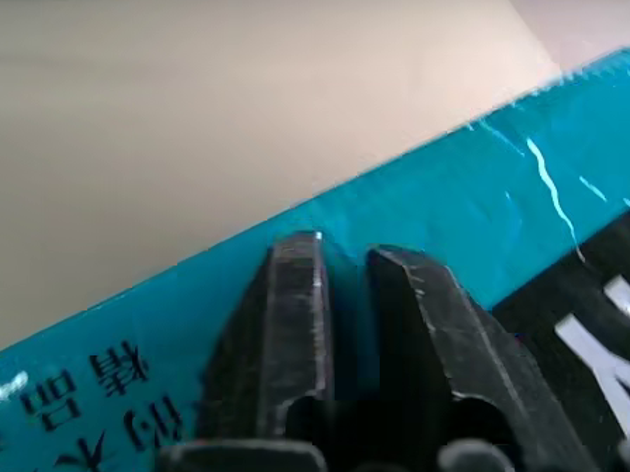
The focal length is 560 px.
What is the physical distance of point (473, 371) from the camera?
6.5 cm

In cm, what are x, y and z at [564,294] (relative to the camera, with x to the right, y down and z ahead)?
(5.1, 1.2, 11.3)

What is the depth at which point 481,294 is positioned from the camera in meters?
0.113

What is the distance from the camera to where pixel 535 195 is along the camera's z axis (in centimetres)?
13.0

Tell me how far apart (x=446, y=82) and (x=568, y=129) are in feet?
0.510

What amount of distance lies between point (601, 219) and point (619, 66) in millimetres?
66

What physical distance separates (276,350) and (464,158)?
86 millimetres

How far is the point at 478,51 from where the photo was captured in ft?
1.028

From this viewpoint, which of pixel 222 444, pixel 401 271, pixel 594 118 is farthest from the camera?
pixel 594 118

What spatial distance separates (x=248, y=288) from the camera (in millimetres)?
89

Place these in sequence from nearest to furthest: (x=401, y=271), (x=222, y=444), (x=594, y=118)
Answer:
1. (x=222, y=444)
2. (x=401, y=271)
3. (x=594, y=118)

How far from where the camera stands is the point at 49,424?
0.092 meters

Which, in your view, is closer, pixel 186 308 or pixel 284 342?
pixel 284 342

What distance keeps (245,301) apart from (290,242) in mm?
23

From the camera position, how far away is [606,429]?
3.75 inches

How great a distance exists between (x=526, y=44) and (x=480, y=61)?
0.039 meters

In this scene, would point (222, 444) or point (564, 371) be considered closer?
point (222, 444)

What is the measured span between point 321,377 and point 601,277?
0.263ft

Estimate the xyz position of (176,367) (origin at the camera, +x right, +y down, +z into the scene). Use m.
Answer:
(-0.025, 0.024, 0.100)

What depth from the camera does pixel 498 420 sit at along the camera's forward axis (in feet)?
0.201

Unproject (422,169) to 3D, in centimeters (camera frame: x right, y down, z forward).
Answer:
(2.6, -1.6, 13.1)

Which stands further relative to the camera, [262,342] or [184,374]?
[184,374]

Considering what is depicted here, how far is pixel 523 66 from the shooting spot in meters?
0.310
